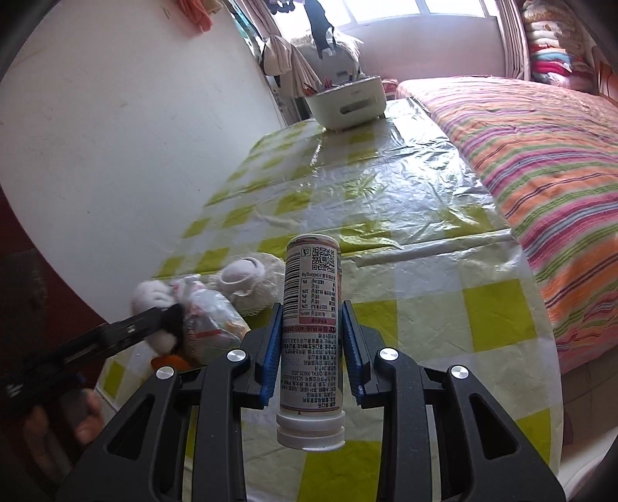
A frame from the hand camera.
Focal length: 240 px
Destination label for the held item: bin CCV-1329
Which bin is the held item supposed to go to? Bin CCV-1329
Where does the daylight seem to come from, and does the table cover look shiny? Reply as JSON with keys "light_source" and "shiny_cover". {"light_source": "window at the back", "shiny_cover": true}
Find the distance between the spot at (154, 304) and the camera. 6.6 inches from the camera.
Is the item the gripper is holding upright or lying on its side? Upright
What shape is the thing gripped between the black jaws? It is a long, narrow cylinder.
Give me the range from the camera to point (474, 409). Point (474, 409) sits about 2.0 inches away.
